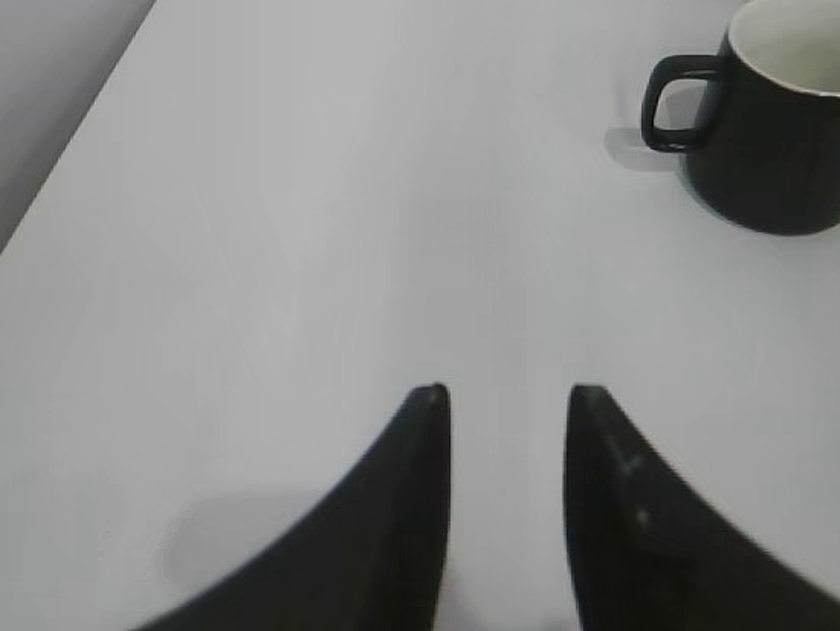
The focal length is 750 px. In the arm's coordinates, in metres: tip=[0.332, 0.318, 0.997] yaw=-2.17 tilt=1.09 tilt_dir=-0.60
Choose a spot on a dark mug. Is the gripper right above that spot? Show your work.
Dark mug: at (810, 72)
Going straight down, the gripper lands: below the picture
Offset right in the picture: about 0.158 m
Offset up in the picture: about 0.260 m
Picture right, in the arm's axes = (cos(yaw), sin(yaw)) = (cos(-2.17), sin(-2.17)) = (-0.564, -0.826)
Picture up, in the arm's axes = (-sin(yaw), cos(yaw)) = (0.826, -0.564)
Move = offset right * picture right + offset up * picture up = 0.158 * (-0.564, -0.826) + 0.260 * (0.826, -0.564) = (0.126, -0.277) m
Goal = tip + move = (0.332, 0.318) + (0.126, -0.277) = (0.458, 0.041) m
Distance to move = sqrt(0.126^2 + (-0.277)^2) = 0.304 m
Lined up (within 0.02 m)? 0.304 >= 0.02, so no
